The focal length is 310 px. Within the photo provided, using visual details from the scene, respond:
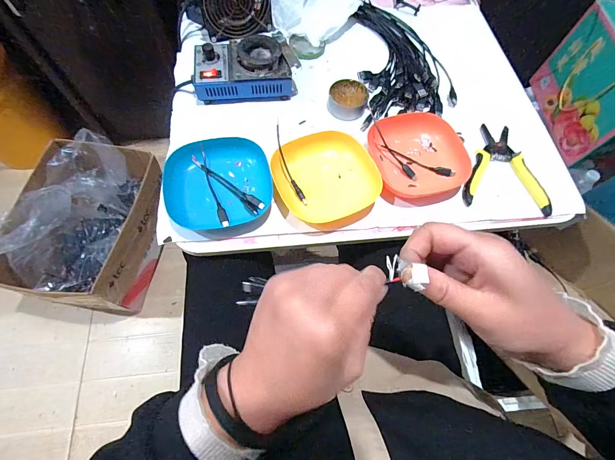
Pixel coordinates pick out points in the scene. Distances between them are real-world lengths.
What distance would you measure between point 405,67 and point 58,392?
1.098 metres

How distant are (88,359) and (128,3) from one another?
0.866m

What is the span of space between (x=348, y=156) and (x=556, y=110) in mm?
760

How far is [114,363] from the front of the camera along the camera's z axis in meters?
0.822

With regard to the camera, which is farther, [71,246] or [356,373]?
[71,246]

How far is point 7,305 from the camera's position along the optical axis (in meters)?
0.838

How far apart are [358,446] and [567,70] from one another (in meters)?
1.045

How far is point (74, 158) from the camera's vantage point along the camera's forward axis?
2.504 ft

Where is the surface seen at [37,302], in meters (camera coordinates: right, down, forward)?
(-0.733, 0.198, 0.850)

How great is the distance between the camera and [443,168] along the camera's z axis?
18.29 inches

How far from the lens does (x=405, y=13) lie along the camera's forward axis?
62.5 cm

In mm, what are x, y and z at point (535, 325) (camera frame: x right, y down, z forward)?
(144, 60, 197)

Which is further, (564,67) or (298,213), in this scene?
(564,67)

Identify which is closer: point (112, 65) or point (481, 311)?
point (481, 311)

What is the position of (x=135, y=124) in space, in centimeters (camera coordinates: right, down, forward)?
(-55.1, -33.7, 100.3)

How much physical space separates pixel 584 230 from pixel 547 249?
0.092 metres

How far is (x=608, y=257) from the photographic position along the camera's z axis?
0.609 metres

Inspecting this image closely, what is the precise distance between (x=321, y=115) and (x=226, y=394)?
0.428m

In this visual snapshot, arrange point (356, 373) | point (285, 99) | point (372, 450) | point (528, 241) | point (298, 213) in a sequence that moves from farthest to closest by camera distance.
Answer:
1. point (528, 241)
2. point (285, 99)
3. point (298, 213)
4. point (372, 450)
5. point (356, 373)

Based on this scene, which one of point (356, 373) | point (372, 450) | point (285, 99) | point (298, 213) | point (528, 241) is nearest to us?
point (356, 373)

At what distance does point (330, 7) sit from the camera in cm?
57.9

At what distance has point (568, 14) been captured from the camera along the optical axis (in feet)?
2.590

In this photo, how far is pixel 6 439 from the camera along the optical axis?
2.420 feet
